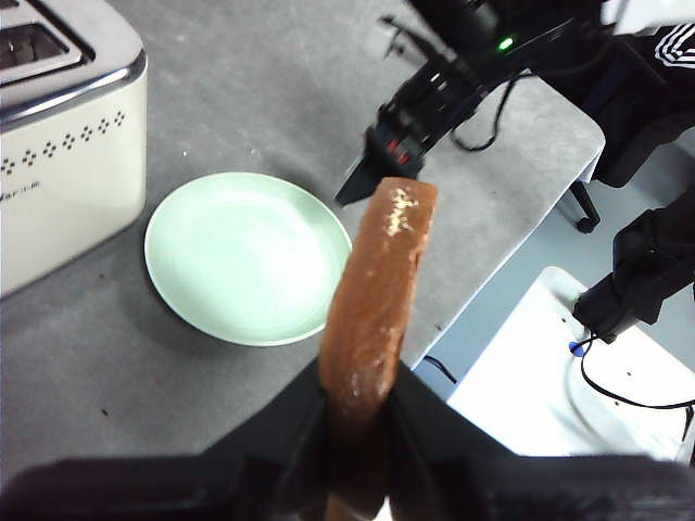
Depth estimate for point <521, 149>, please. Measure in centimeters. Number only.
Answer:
77.1
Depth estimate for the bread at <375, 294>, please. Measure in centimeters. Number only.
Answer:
9.7
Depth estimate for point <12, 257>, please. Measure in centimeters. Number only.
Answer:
36.7
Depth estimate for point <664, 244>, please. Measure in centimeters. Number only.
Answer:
47.4
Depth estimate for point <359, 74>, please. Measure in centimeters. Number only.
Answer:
74.6
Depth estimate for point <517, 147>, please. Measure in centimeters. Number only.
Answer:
77.0
